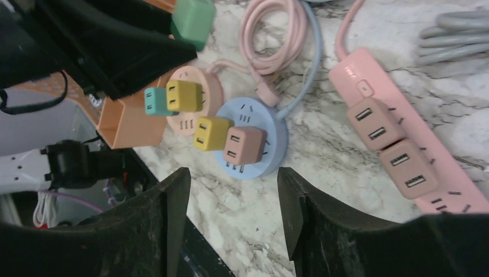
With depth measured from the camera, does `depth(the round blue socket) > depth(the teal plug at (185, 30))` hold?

yes

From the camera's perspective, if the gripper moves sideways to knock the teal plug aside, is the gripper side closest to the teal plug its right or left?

left

